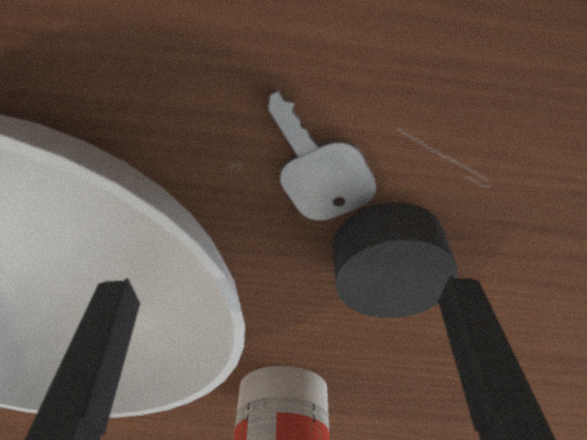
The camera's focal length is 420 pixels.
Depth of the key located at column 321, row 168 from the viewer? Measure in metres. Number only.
0.120
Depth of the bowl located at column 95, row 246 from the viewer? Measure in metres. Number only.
0.142
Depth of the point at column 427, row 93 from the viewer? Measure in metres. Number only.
0.108
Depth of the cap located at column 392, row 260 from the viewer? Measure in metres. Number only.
0.125
